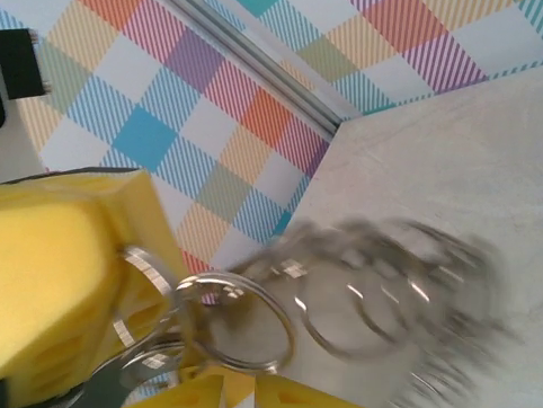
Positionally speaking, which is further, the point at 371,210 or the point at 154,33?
the point at 154,33

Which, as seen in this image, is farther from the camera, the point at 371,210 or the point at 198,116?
the point at 198,116

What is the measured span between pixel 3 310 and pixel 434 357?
17.20 inches

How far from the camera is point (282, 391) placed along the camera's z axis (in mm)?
80

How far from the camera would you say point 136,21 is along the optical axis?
76.5cm

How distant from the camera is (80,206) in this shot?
71 mm

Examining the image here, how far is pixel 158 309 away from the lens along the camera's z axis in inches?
3.62

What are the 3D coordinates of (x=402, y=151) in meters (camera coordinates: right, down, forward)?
(0.193, -0.077, 0.680)

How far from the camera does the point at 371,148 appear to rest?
2.477ft

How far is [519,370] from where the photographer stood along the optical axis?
1.227ft

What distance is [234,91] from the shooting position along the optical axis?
853 mm

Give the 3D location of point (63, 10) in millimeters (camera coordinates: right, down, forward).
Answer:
(-339, -315, 708)

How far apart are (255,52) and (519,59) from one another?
17.18 inches

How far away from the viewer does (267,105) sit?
888 millimetres

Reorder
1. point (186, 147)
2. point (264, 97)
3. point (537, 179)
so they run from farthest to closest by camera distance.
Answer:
point (264, 97) → point (186, 147) → point (537, 179)

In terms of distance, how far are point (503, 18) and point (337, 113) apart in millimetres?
392

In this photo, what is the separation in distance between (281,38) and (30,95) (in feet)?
2.284

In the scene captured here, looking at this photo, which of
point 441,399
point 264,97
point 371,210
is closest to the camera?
point 441,399

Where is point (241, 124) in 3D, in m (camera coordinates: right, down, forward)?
(-0.059, -0.152, 0.859)

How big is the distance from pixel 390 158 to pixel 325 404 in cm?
65.0

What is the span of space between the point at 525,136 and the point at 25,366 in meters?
0.557

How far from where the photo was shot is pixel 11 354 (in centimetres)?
7.1

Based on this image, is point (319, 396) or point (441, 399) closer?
point (319, 396)
